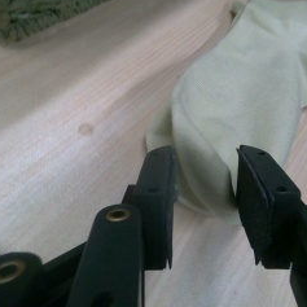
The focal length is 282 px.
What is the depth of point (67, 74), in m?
0.13
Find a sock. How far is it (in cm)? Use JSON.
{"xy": [254, 93], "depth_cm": 16.5}
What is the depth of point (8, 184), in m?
0.10
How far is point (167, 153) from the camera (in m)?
0.10
